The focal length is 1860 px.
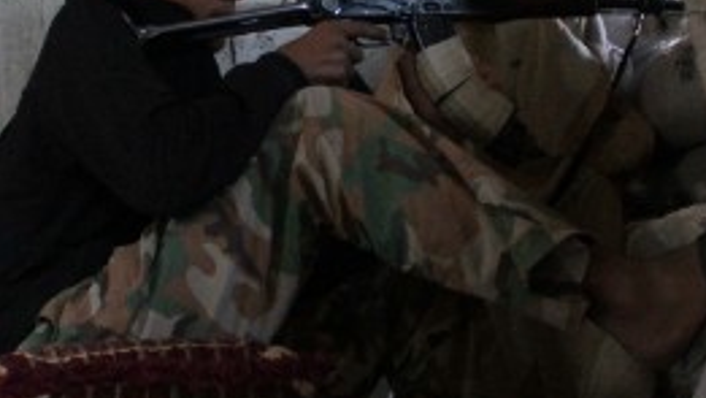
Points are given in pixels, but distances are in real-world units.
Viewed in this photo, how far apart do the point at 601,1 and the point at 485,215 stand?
0.47m

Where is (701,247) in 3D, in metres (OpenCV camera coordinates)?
(0.38, 0.05, 2.04)

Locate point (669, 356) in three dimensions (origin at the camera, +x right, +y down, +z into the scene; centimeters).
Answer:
(35, 17, 205)

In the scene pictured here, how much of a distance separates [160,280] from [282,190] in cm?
16

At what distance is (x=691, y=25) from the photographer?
6.50 ft

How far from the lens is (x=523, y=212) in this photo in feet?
6.49

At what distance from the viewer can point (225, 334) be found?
2033 millimetres

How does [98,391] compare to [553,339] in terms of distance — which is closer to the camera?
[98,391]

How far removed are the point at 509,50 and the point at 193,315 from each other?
627 mm

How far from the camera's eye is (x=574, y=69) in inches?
94.1

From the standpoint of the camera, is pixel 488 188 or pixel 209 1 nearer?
pixel 488 188

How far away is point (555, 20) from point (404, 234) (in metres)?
0.55

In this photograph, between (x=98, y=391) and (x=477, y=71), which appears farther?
(x=477, y=71)

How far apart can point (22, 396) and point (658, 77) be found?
94 centimetres

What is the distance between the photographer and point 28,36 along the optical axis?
2.99 meters

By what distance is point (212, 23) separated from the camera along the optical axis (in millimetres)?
2243

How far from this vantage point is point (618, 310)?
80.7 inches

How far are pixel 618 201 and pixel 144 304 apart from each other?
0.65 m

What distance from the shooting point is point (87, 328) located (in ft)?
6.62

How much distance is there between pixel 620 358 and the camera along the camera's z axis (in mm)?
2090

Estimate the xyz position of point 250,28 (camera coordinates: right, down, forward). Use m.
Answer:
(-0.13, -0.21, 2.27)
